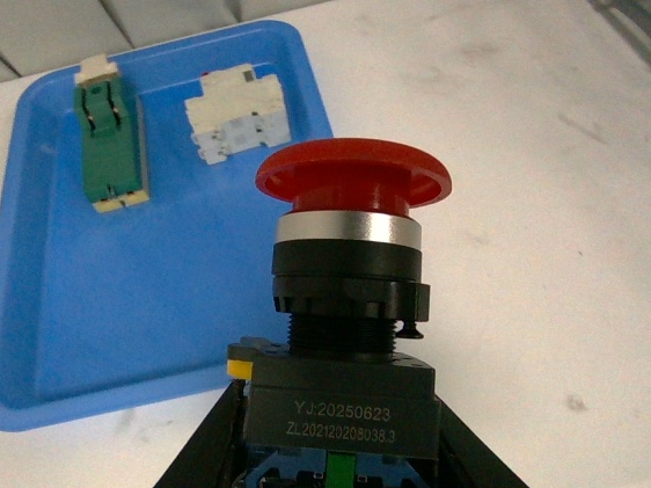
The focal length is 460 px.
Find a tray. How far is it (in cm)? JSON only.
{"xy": [61, 349], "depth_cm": 33.0}
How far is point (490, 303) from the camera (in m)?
0.30
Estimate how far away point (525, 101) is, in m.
0.38
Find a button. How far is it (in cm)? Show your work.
Pixel: (352, 187)
Opposite edges: (257, 173), (450, 179)
Size in pixels = √((450 − 257)² + (179 − 173)²) = 193 px
True size ≈ 3.4 cm
Depth = focal length × true size / size in pixels = 460 × 3.4 / 193 = 8.1 cm
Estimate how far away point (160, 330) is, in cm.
32.6
